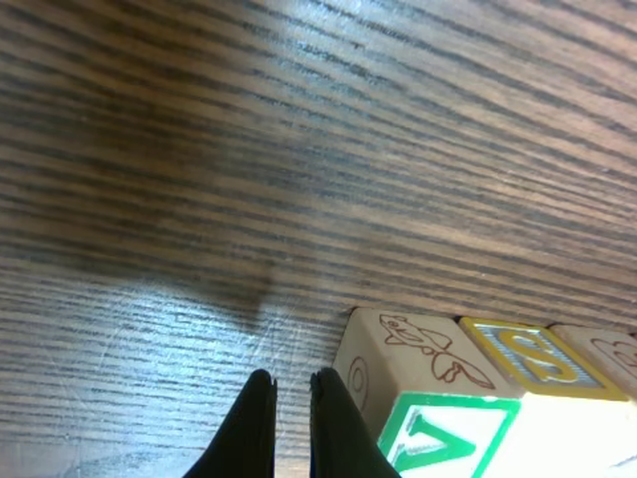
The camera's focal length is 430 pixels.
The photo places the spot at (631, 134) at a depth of 4.2 inches.
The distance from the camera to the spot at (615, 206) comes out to 4.6 inches.
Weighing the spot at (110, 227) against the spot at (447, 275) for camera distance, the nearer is the spot at (110, 227).
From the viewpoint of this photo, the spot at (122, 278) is 3.7 inches away.
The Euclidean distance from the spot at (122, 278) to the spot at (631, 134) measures 4.9 inches.
